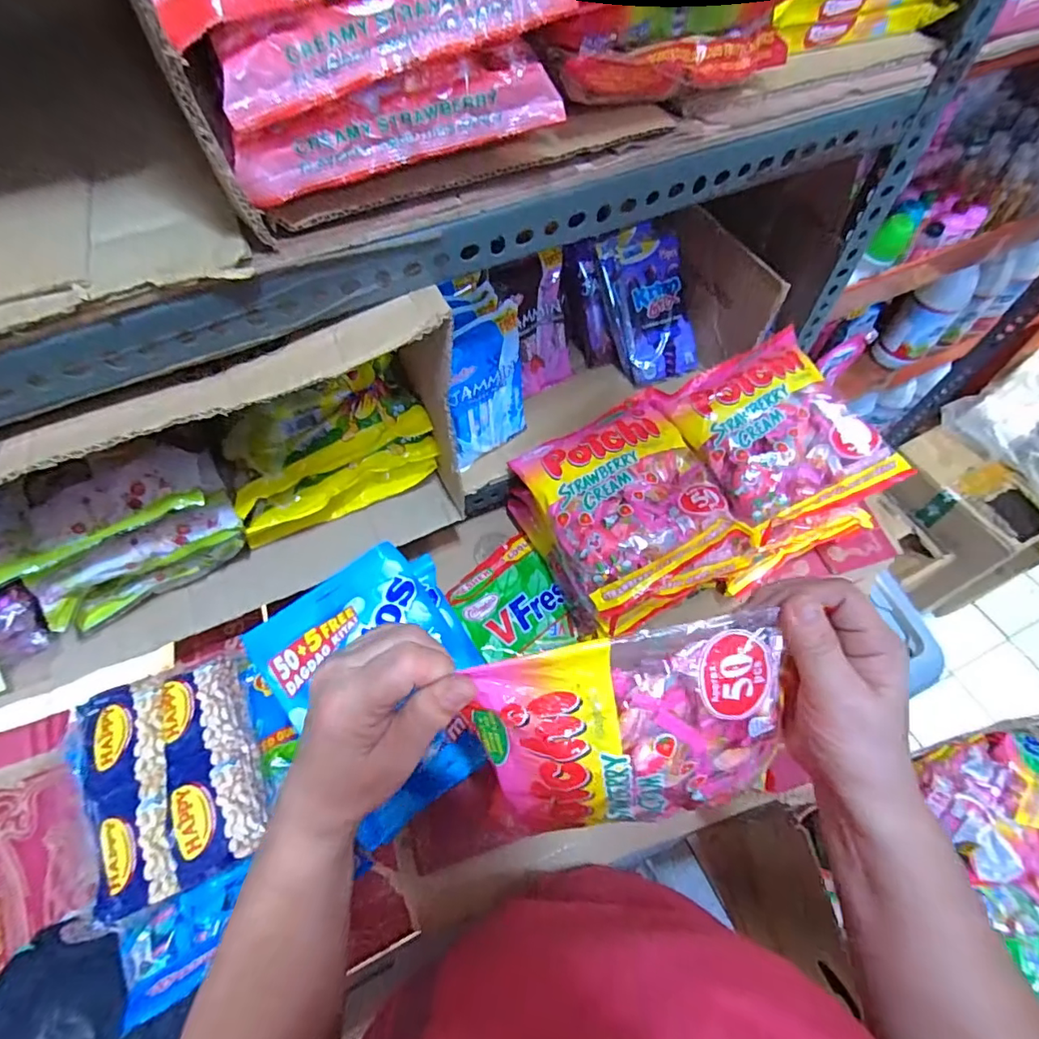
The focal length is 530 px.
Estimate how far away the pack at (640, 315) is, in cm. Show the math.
Endpoints: (635, 226), (661, 381)
Physical size ≈ 17.1 cm
Size in the image = √((661 - 635)² + (381 - 226)²) = 157 px
Depth = focal length × physical size / size in the image = 530 × 17.1 / 157 = 57.7 cm
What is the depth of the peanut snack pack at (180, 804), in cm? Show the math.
Endpoints: (148, 678), (187, 889)
Physical size ≈ 15.6 cm
Size in the image = √((187 - 148)² + (889 - 678)²) = 215 px
Depth = focal length × physical size / size in the image = 530 × 15.6 / 215 = 38.5 cm
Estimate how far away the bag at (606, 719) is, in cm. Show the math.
Endpoints: (465, 713), (783, 649)
Physical size ≈ 17.5 cm
Size in the image = √((783 - 465)² + (713 - 649)²) = 324 px
Depth = focal length × physical size / size in the image = 530 × 17.5 / 324 = 28.6 cm
